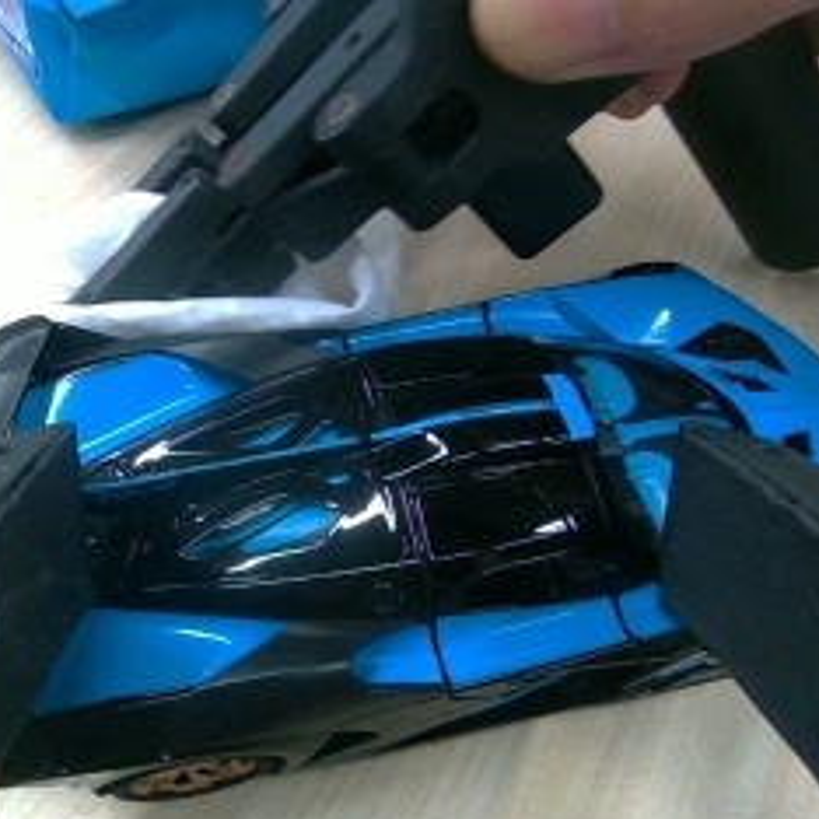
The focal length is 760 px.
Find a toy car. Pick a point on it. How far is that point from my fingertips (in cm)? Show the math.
Where the fingertips would meet: pixel (366, 470), depth ≈ 11.4 cm
Toy car: pixel (376, 491), depth ≈ 9.2 cm
Ahead = object depth - fingertip depth = 9.2 - 11.4 = -2.2 cm
Right of the fingertips ≈ -0.1 cm
Down from the fingertips ≈ 0.1 cm
Distance = √(ahead² + right² + down²) = √((-2.2)² + (-0.1)² + 0.1²) = 2.2 cm
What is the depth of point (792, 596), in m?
0.072
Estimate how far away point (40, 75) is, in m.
0.187
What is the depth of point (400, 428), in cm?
9.6
